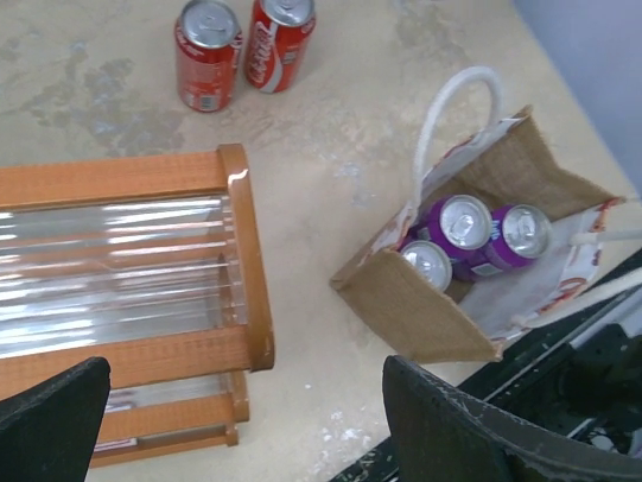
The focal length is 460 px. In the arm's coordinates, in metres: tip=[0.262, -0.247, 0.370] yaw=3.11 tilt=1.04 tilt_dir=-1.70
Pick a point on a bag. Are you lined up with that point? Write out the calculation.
Bag: pixel (419, 322)
Where the gripper would land, going straight down: (228, 370)
Offset right in the picture ≈ 0.199 m
Offset up in the picture ≈ 0.050 m
Picture right, in the arm's axes = (cos(yaw), sin(yaw)) = (cos(3.11), sin(3.11)) = (-1.000, 0.032)
Picture up, in the arm's axes = (-sin(yaw), cos(yaw)) = (-0.032, -1.000)
Move = offset right × picture right + offset up × picture up = 0.199 × (-1.000, 0.032) + 0.050 × (-0.032, -1.000) = (-0.201, -0.044) m
Target = tip + move = (0.262, -0.247) + (-0.201, -0.044) = (0.061, -0.291) m
Distance to move = √((-0.201)² + (-0.044)²) = 0.206 m
Lined up (within 0.02 m)? 0.206 ≥ 0.02, so no
